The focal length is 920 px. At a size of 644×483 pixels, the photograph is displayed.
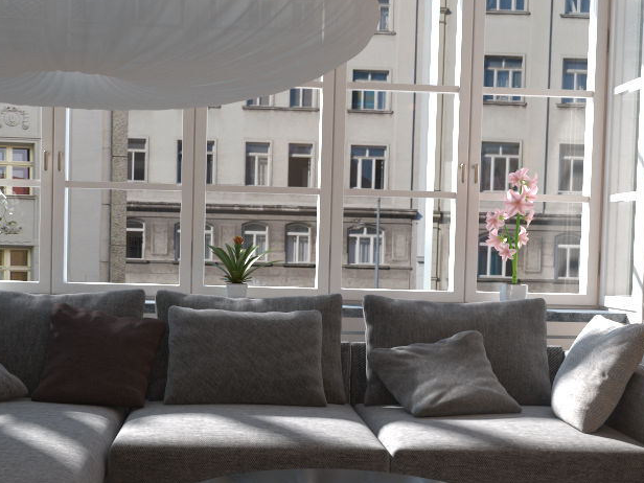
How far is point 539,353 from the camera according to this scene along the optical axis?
4057 mm

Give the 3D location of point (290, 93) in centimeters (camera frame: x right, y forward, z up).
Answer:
(-206, 5932, 937)

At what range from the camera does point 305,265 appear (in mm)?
58690

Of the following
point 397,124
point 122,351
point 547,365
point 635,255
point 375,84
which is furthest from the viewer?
point 397,124

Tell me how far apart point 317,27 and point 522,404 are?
8.15 feet

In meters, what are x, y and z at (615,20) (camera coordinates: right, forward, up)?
(1.45, 4.74, 1.09)

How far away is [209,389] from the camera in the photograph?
3.68 m

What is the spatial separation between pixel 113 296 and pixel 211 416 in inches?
33.2

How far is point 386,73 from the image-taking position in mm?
58143

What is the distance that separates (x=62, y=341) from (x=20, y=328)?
8.5 inches

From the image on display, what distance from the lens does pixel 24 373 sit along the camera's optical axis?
12.2 feet

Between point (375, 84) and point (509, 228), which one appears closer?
point (375, 84)

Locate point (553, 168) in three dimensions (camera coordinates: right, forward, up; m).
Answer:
(13.02, 53.19, 4.06)

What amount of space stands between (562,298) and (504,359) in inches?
36.4

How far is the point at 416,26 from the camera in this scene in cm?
5772

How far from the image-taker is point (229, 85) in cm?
220

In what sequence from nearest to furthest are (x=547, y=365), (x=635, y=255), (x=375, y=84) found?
(x=547, y=365)
(x=635, y=255)
(x=375, y=84)

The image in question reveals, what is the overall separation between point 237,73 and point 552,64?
53893mm

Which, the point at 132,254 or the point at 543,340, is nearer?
the point at 543,340

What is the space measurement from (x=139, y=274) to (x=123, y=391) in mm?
57697

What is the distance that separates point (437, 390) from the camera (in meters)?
3.64

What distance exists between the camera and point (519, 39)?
54.0m

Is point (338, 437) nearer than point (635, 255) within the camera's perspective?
Yes
